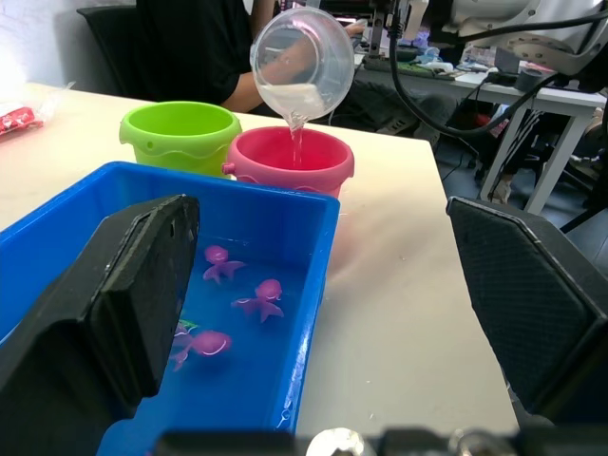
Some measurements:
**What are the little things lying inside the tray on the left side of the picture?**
They are small octopus-like toys.

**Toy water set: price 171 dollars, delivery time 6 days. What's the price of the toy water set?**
171 dollars.

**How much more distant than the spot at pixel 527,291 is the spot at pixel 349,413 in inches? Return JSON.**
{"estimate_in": 6.3}

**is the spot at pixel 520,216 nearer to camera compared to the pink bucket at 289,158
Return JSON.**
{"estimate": true}

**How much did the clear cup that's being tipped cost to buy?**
The photo can't tell me that.

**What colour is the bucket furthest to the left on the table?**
It is bright lime green.

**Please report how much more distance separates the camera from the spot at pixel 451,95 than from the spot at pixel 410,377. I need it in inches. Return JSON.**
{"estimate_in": 32.1}

